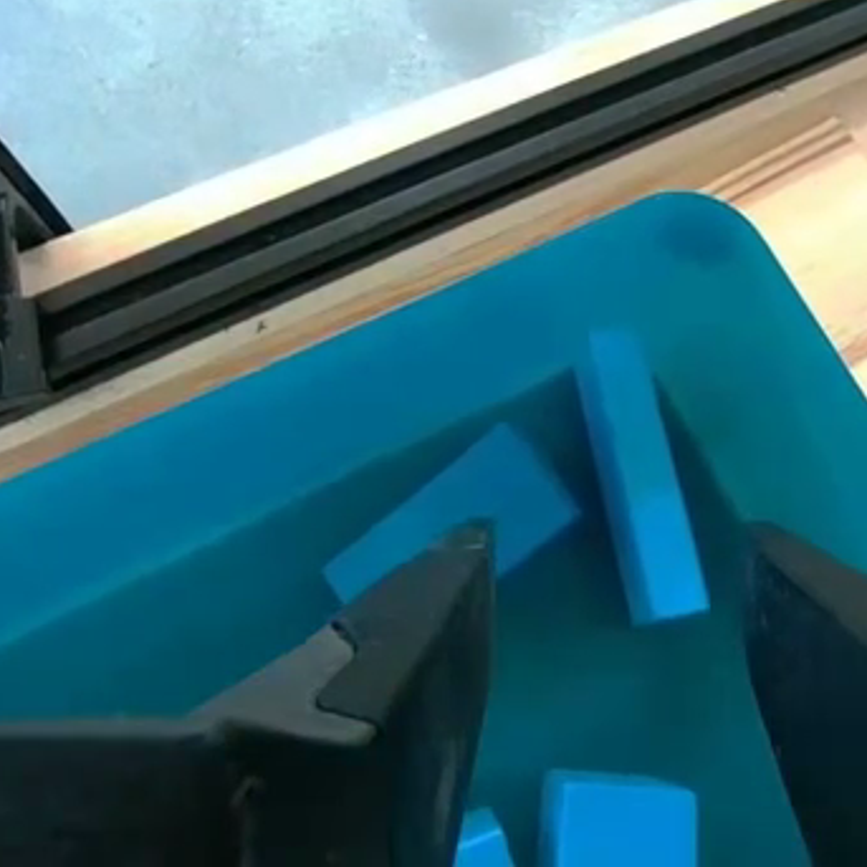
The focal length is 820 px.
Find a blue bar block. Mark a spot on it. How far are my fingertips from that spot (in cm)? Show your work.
Where the fingertips would meet: pixel (630, 562), depth: about 11.0 cm
Blue bar block: pixel (663, 580), depth: about 20.7 cm
Ahead = object depth - fingertip depth = 20.7 - 11.0 = 9.7 cm
Right of the fingertips: about 1.8 cm
Down from the fingertips: about 2.1 cm
Straight-line distance = sqrt(ahead^2 + right^2 + down^2) = sqrt(9.7^2 + 1.8^2 + 2.1^2) = 10.1 cm
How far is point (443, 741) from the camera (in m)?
0.072
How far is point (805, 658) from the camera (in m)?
0.085
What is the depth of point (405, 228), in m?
0.241
